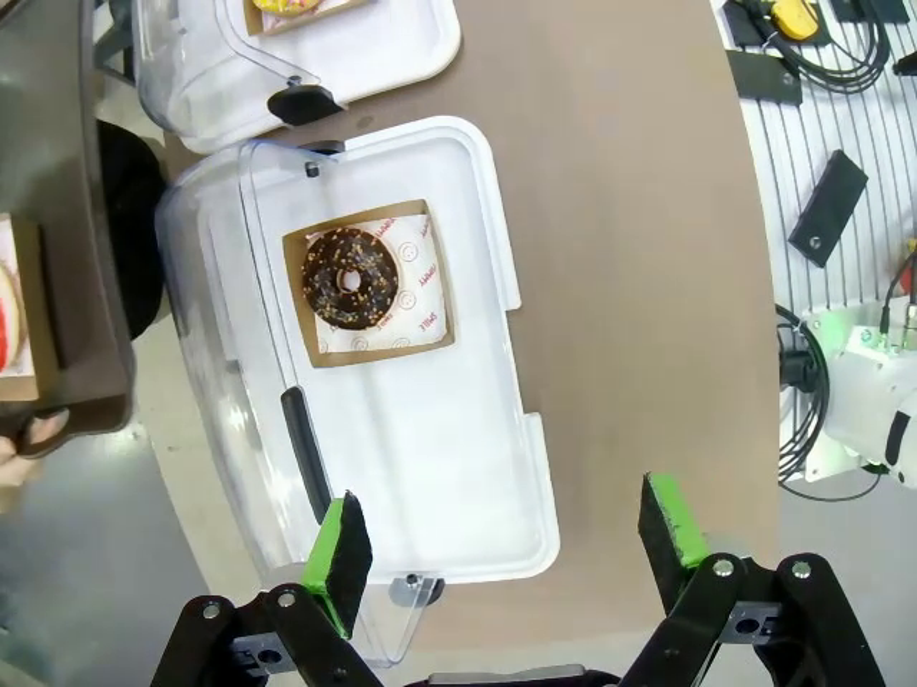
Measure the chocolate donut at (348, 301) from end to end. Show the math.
True size ≈ 9.4 cm
Opposite edges: (350, 228), (350, 329)
Apparent size = 329 − 228 = 101 px
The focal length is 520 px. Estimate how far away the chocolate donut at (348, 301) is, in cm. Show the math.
Distance = focal length × true size ÷ apparent size = 520 × 9.4 ÷ 101 = 48.4 cm
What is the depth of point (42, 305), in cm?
28.2
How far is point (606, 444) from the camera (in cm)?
49.0
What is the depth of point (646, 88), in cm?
41.2
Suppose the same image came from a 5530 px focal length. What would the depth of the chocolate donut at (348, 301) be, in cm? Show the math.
Distance = focal length × true size ÷ apparent size = 5530 × 9.4 ÷ 101 = 514.7 cm
